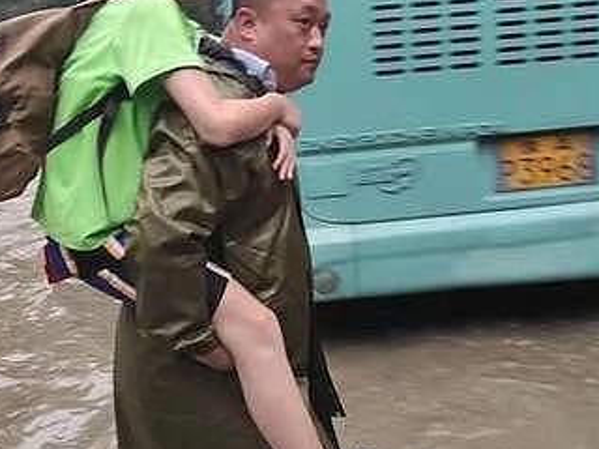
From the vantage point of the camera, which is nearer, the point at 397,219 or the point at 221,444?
the point at 221,444

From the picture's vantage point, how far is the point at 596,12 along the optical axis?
514 cm

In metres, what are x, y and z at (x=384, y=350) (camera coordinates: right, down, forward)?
(0.40, 0.59, 5.70)

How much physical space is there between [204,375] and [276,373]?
0.17m

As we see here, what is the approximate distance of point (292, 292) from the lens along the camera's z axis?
236 centimetres

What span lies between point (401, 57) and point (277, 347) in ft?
9.96

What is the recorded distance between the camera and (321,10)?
238 centimetres

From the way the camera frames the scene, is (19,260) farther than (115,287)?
Yes

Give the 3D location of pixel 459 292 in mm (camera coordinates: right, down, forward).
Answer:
(868, 370, 6580)

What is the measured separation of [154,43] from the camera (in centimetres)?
222

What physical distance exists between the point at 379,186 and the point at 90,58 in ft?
9.90

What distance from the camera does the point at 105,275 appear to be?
235cm

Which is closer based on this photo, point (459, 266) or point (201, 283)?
point (201, 283)

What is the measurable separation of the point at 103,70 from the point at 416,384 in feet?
10.4

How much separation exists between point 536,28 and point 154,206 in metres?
3.36

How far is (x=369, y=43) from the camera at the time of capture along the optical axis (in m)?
5.07

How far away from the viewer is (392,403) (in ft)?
16.3

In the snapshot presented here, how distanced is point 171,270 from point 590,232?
3552mm

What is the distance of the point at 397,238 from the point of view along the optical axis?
528cm

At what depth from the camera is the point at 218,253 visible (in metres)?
2.29

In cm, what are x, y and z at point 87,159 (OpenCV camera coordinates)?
(-40, -12, 230)

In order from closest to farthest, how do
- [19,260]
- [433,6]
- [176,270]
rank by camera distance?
[176,270] → [433,6] → [19,260]

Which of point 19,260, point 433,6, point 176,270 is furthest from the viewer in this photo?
point 19,260
